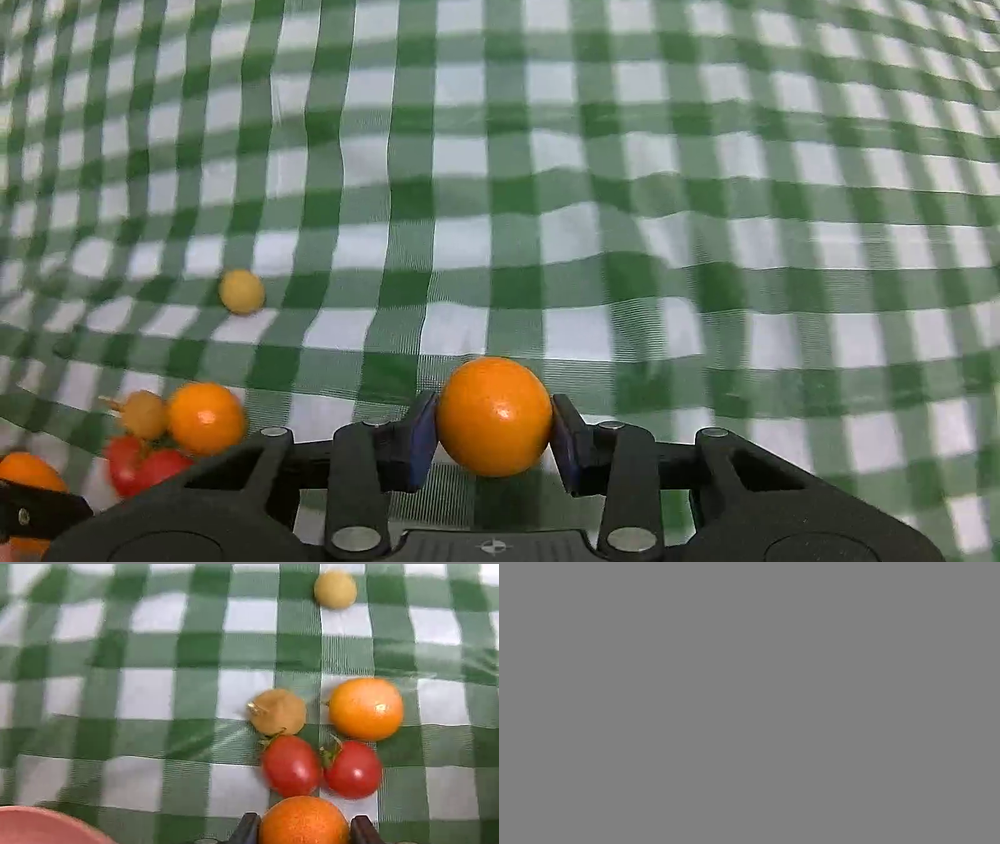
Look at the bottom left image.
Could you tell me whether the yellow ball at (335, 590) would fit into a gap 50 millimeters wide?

yep

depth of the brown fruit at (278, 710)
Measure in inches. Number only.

9.1

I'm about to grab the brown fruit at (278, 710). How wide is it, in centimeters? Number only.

3.3

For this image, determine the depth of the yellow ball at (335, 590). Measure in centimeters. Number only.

26.4

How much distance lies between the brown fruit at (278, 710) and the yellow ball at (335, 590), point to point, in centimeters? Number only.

9.1

